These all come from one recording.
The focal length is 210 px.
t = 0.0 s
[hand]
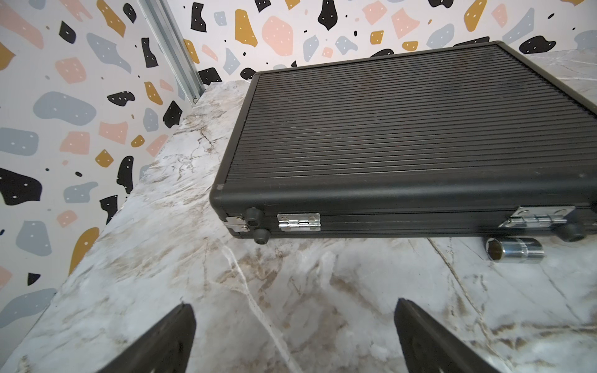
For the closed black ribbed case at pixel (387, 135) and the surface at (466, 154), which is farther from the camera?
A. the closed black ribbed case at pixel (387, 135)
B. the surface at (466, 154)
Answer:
A. the closed black ribbed case at pixel (387, 135)
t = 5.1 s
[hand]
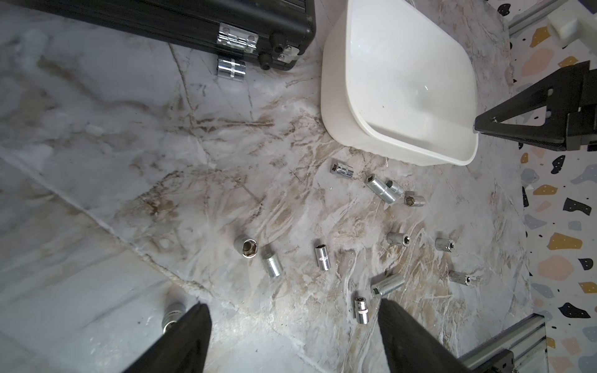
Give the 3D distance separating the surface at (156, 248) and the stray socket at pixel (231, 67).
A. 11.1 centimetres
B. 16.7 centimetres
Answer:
B. 16.7 centimetres
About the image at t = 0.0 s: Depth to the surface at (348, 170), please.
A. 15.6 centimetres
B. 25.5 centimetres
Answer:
A. 15.6 centimetres
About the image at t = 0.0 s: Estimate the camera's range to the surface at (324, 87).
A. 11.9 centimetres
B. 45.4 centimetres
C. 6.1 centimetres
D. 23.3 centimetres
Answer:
D. 23.3 centimetres
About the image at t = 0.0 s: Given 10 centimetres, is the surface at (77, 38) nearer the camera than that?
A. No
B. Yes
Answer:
A. No
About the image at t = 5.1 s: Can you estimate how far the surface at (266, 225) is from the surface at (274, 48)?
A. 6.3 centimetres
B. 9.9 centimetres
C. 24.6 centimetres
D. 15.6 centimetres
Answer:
D. 15.6 centimetres
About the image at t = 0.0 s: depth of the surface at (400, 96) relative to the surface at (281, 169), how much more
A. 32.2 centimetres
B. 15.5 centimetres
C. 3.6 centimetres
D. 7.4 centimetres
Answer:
C. 3.6 centimetres
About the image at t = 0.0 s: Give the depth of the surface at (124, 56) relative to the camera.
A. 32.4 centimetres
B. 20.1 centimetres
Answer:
A. 32.4 centimetres
